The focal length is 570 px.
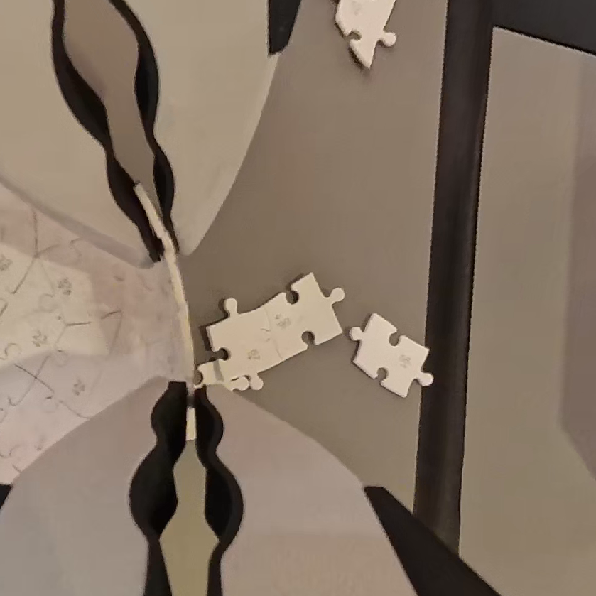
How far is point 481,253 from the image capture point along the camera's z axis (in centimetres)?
29.5

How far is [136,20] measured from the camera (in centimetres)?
10.8

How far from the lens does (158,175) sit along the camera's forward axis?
0.450ft

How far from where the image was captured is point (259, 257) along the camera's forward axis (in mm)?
252

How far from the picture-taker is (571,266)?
0.31m

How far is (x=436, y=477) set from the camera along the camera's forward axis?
0.846 feet

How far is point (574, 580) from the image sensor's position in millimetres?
271

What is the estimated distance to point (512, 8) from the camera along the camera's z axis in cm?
33.4

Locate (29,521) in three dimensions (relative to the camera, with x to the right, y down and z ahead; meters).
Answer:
(-0.040, 0.033, 0.075)

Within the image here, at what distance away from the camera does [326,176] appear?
0.899ft
